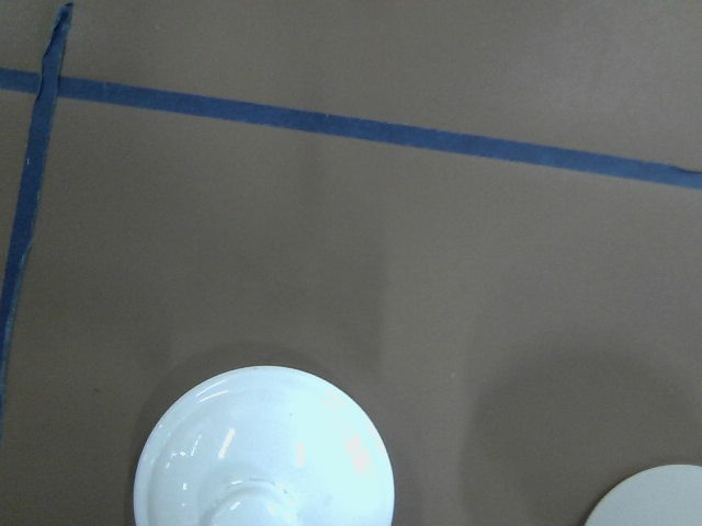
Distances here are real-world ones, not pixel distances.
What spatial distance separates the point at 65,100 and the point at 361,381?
18.5 centimetres

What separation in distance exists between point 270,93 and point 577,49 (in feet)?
0.48

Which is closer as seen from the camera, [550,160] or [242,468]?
[242,468]

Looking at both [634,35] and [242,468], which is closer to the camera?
[242,468]

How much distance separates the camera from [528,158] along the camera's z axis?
23.6 centimetres

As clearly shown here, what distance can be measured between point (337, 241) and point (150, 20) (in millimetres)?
133

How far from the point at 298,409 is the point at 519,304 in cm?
11.0

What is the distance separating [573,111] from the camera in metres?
0.24

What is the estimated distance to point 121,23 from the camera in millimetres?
232

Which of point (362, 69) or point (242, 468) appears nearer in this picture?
point (242, 468)

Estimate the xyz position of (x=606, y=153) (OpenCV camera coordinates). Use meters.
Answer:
(0.119, -0.052, 0.237)

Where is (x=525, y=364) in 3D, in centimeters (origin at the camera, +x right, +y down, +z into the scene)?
(8.0, 4.5, 23.2)

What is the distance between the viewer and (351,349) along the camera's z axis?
9.02 inches

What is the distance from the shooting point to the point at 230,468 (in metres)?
0.21

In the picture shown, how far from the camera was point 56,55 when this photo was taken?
0.757 ft

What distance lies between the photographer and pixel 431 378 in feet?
0.76

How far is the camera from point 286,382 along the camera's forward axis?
221mm

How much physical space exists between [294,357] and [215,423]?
0.141 ft

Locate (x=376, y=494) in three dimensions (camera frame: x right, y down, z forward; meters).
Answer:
(0.011, 0.099, 0.218)

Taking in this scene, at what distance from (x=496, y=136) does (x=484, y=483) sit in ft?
0.52

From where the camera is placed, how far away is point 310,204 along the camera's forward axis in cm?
23.2
